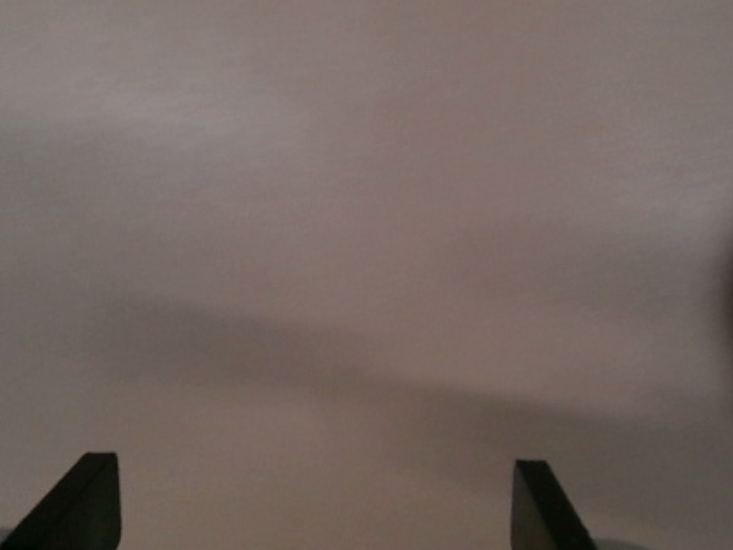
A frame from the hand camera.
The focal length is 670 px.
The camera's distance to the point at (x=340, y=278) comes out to 0.279 m.
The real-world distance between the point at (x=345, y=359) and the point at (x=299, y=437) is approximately 0.040 m.
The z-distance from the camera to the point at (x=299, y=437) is 0.290 m.
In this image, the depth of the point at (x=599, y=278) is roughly 0.267 m.
